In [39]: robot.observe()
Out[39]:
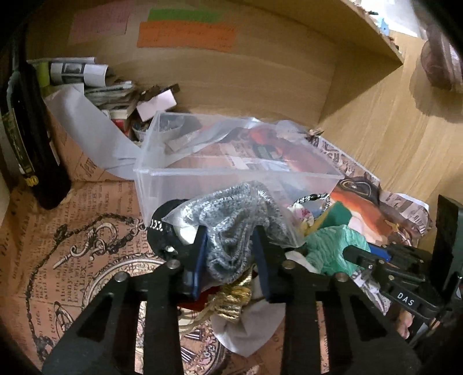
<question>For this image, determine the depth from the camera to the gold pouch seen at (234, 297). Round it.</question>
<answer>9 cm</answer>
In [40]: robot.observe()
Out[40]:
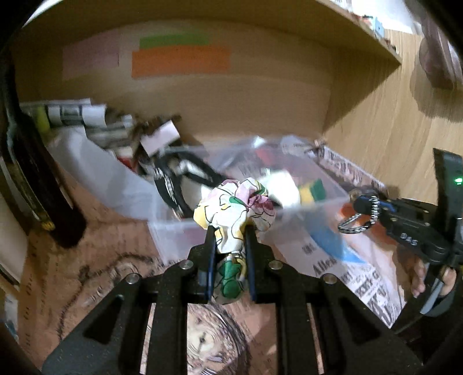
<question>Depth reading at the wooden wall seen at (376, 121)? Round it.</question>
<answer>30 cm</answer>
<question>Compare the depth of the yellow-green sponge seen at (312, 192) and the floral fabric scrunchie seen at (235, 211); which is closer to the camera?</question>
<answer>the floral fabric scrunchie</answer>
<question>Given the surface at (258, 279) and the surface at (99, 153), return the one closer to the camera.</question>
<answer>the surface at (258, 279)</answer>
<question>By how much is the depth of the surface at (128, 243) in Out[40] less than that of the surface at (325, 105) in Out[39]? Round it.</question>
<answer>24 cm</answer>
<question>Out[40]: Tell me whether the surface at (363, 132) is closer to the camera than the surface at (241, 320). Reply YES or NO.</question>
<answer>NO</answer>
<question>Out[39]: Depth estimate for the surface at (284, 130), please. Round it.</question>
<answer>32 cm</answer>
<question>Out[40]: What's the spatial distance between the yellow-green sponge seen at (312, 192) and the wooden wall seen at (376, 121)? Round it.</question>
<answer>31 cm</answer>
